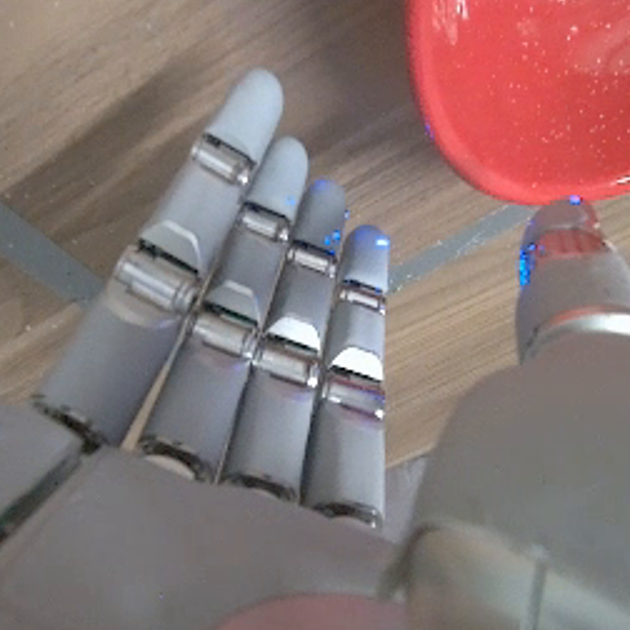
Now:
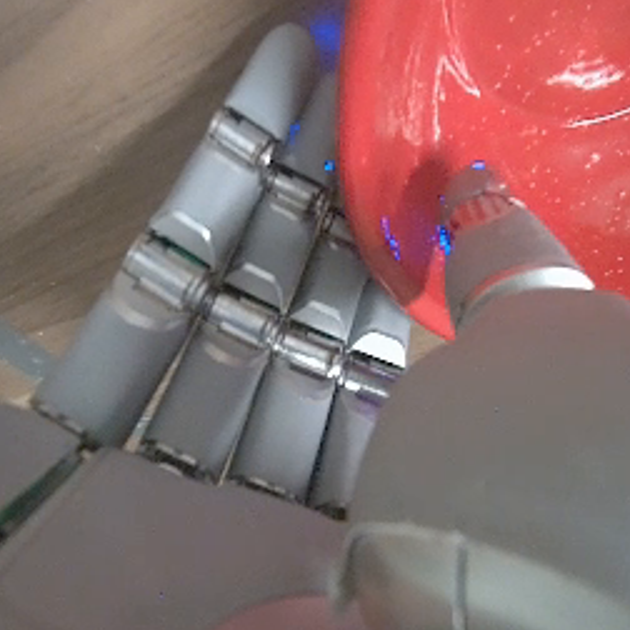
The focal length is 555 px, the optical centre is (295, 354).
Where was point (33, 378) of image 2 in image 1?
[62, 296]
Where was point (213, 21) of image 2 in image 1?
out of view
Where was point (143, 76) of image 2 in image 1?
out of view
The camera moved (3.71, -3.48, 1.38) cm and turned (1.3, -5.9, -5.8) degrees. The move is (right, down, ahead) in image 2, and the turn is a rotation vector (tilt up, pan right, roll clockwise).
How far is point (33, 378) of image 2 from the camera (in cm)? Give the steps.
Same point in image 1: (62, 296)
Lens distortion: small
With the camera's turn undone = (62, 296) rotated by (-1.3, 5.9, 5.8) degrees = (133, 291)
Shift in x = 133 - 33 = 100 px
Pixels from centre = 133 - 295 = -162 px
Depth = (focal length * move right - pixels from centre * move ahead) / shift = (555 * 3.71 - (-162) * 1.38) / 100 = (2059.05 - (-223.56)) / 100 = 2282.61 / 100 = 22.8 cm
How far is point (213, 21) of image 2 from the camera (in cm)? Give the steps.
Same point in image 1: out of view, so can't triangulate
Depth by eye: about 13.0 cm
